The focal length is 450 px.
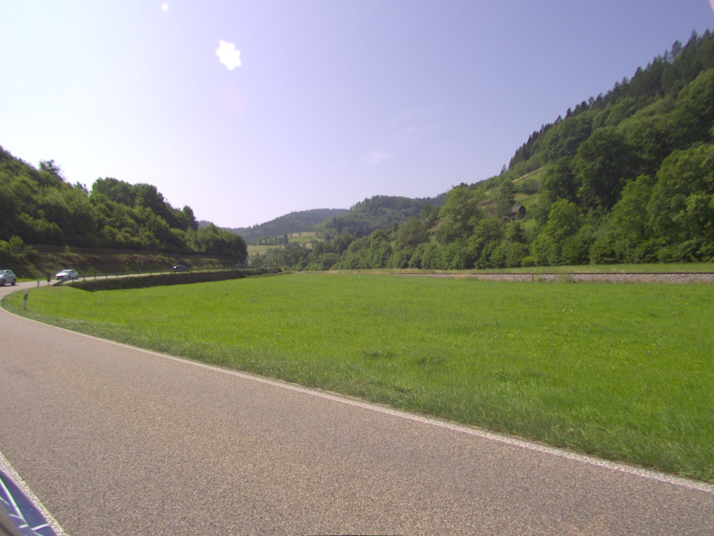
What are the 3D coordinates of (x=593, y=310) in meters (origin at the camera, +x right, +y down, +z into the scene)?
(10.33, 1.79, 19.47)

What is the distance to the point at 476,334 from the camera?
46.2 ft

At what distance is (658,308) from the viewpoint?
62.3 feet

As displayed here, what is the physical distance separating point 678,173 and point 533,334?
224ft

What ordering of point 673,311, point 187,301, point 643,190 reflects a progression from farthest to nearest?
point 643,190
point 187,301
point 673,311

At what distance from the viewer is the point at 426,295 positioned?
107 feet

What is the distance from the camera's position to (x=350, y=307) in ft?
85.9

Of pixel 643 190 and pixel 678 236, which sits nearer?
pixel 678 236

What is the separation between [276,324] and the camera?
64.6 feet

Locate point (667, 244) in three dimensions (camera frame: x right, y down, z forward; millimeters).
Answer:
(50389, -3741, 72175)

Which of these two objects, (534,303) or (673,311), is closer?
(673,311)

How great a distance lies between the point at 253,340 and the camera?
1397 centimetres

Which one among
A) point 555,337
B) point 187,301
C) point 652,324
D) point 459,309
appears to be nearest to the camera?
point 555,337

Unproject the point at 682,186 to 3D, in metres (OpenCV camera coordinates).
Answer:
(47.51, -11.55, 64.93)

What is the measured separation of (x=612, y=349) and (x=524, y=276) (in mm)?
46326

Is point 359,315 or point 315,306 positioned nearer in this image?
point 359,315

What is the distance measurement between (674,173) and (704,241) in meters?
10.5

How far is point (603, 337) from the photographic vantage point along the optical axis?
41.2ft

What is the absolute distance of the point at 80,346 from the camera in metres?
9.36

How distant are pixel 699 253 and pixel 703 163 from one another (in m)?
12.4

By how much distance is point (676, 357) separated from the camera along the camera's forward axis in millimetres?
9753

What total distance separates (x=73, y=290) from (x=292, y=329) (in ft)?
155

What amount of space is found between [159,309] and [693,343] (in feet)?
109
